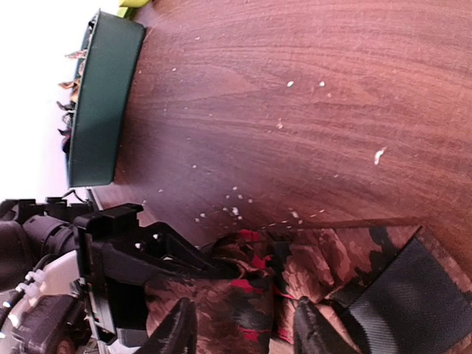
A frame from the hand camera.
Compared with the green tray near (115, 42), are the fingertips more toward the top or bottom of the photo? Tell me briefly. The fingertips are closer to the bottom edge than the green tray near (115, 42).
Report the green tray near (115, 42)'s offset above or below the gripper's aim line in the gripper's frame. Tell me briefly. Approximately 5.8 in up.
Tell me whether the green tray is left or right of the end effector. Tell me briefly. Left, as far as I can tell.
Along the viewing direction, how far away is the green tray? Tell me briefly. Somewhere near 12.0 in.
